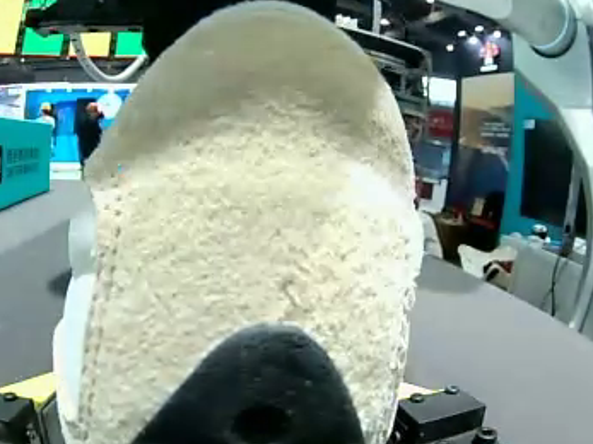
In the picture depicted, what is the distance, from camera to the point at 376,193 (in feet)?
0.226

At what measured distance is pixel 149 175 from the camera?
0.062 meters

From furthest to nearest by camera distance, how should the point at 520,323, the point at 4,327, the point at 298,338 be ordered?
the point at 520,323, the point at 4,327, the point at 298,338

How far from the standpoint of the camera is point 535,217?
114.3 cm

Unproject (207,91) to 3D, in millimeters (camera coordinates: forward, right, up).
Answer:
(64, -16, 25)

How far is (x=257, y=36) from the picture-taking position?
67 millimetres

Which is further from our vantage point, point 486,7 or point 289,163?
point 486,7

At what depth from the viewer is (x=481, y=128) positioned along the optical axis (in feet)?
13.777

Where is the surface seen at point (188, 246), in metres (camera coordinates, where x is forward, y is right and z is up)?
(0.058, -0.018, -0.004)

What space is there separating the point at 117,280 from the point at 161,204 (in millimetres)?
15

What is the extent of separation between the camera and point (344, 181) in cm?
6.7

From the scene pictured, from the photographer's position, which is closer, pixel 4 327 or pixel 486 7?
pixel 4 327

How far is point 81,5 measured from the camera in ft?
0.283

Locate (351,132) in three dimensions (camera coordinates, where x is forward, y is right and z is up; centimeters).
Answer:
(7.1, 1.1, 1.8)

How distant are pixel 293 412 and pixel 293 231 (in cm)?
3.0

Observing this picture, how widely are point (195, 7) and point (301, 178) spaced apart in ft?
0.226

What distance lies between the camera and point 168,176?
0.202 ft

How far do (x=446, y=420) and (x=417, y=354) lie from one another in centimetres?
14.4

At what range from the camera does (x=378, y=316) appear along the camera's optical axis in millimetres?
63

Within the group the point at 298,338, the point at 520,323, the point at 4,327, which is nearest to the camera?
the point at 298,338

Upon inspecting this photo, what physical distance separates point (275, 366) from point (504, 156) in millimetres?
4632

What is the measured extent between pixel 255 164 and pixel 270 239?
0.014 meters
